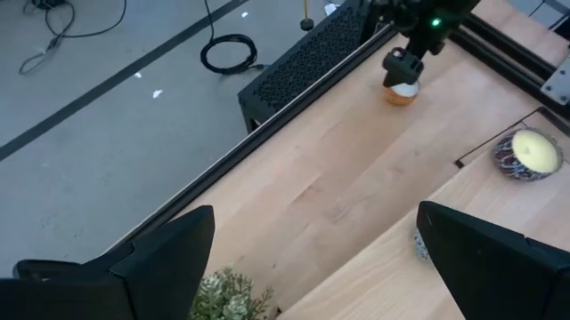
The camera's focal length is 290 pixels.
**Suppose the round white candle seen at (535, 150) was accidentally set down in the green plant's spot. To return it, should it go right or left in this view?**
Right.

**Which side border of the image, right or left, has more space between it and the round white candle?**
Left.

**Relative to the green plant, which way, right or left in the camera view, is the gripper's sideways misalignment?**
Right.

